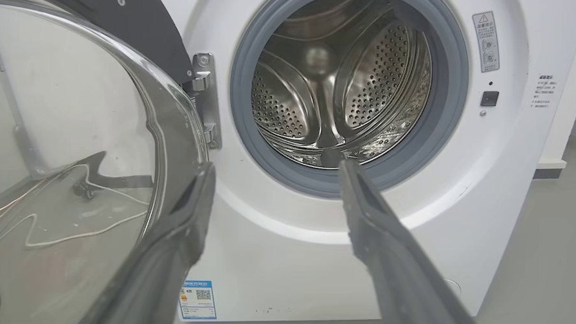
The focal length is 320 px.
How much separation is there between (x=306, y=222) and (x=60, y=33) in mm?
438

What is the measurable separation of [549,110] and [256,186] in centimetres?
45.3

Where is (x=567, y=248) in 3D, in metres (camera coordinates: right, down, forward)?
(0.773, 0.240, 0.868)

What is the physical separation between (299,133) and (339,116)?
120 mm

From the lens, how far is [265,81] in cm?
82.5

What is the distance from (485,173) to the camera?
498 millimetres

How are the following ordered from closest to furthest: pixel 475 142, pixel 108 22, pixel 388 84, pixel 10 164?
1. pixel 10 164
2. pixel 108 22
3. pixel 475 142
4. pixel 388 84

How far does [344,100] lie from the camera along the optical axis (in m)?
0.852

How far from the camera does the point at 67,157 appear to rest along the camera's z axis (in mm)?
258

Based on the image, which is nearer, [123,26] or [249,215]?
[123,26]

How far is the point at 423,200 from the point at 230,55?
387mm

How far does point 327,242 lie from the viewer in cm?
55.7

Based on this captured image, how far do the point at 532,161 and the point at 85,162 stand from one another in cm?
59.5

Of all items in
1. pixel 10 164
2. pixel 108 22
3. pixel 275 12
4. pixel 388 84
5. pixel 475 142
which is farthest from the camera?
pixel 388 84

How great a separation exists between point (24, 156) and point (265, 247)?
395 mm

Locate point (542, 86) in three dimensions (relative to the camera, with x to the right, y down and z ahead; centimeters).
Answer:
(35.6, -10.6, 43.5)

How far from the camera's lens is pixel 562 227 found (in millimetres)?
943

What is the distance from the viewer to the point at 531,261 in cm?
83.4

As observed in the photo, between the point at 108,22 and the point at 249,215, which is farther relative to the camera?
the point at 249,215

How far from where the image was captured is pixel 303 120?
87.7 centimetres

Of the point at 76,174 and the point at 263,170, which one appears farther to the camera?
the point at 263,170

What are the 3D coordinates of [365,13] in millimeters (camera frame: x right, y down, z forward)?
(185, -357, 749)

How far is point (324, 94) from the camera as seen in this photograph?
2.787ft
